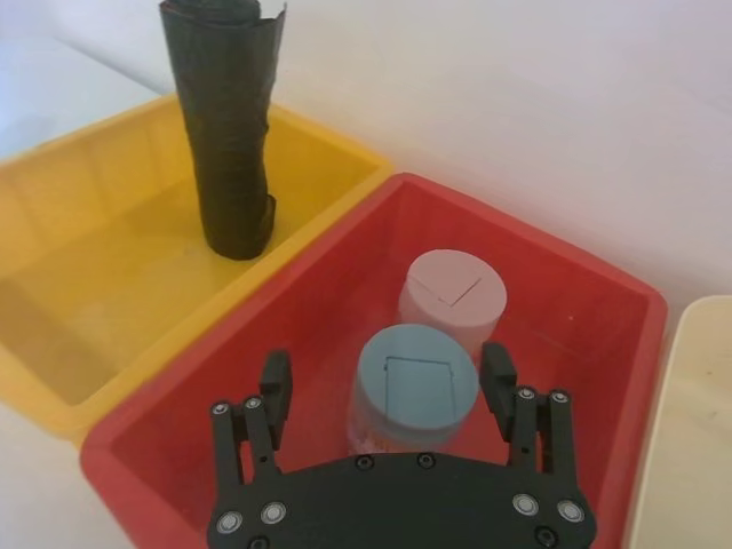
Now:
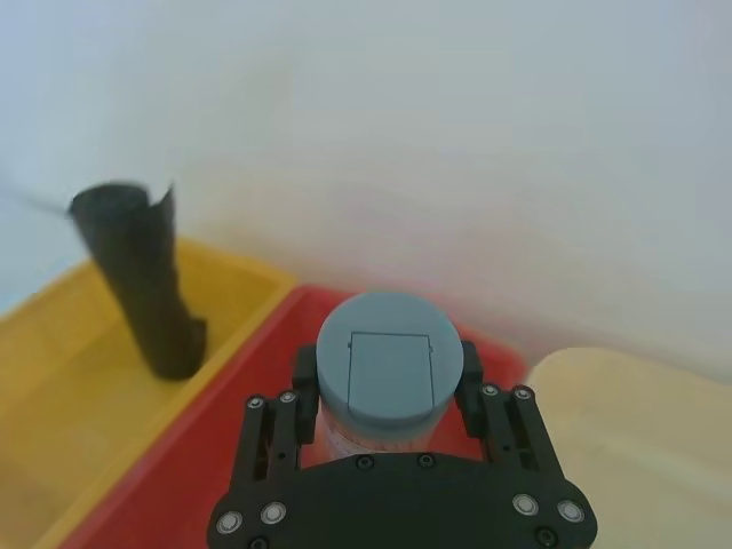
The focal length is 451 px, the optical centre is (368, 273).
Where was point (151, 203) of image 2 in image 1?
[263, 17]
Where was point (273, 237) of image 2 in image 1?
[366, 119]
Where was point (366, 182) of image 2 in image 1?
[512, 56]
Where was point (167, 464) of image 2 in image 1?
[242, 340]
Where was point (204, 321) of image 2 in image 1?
[273, 201]
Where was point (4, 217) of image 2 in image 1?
[49, 58]
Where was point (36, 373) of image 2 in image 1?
[80, 223]
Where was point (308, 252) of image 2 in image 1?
[405, 142]
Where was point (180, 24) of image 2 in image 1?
out of view
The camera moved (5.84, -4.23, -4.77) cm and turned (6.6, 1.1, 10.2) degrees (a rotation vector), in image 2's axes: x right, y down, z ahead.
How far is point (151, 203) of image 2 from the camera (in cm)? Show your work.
Same point in image 1: (263, 17)
Lens distortion: small
Corrected for the turn = (263, 17) rotated by (-6.6, -1.1, -10.2) degrees = (222, 102)
Shift in y = 102 - 203 = -101 px
Pixels from centre = 102 - 273 = -171 px
Depth = (focal length * move down - pixels from centre * move ahead) / shift = (451 * (-4.23) - (-171) * (-4.77)) / (-101) = (-1907.73 - 815.67) / (-101) = -2723.4 / (-101) = 27.0 cm
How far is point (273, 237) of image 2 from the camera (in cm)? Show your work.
Same point in image 1: (366, 119)
Lens distortion: small
Corrected for the turn = (366, 119) rotated by (-6.6, -1.1, -10.2) degrees = (336, 178)
Shift in x = 336 - 273 = 63 px
Pixels from centre = 336 - 368 = -32 px
Depth = (focal length * move right - pixels from centre * move ahead) / shift = (451 * 5.84 - (-32) * (-4.77)) / 63 = (2633.84 - 152.64) / 63 = 2481.2 / 63 = 39.4 cm
